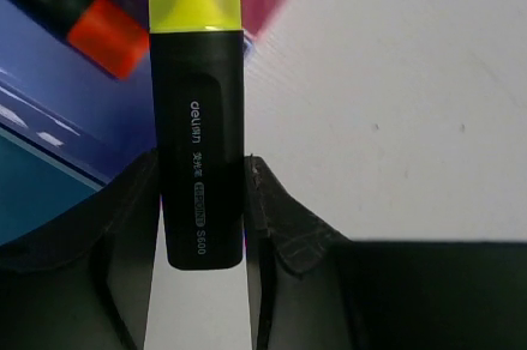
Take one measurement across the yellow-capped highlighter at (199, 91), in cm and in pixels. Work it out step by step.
True span ≈ 2.5 cm
Opposite edges: (154, 93), (242, 91)
Span in the image = √((242 − 154)² + (93 − 91)²) = 88 px
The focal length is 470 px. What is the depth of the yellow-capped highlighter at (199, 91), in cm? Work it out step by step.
Distance from the camera = focal length × true span ÷ span in the image = 470 × 2.5 ÷ 88 = 13.4 cm
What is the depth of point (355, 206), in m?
0.294
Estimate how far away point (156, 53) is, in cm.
12.8
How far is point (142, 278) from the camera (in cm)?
11.1
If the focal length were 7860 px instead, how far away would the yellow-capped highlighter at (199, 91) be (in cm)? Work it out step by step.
Distance from the camera = focal length × true span ÷ span in the image = 7860 × 2.5 ÷ 88 = 223.3 cm
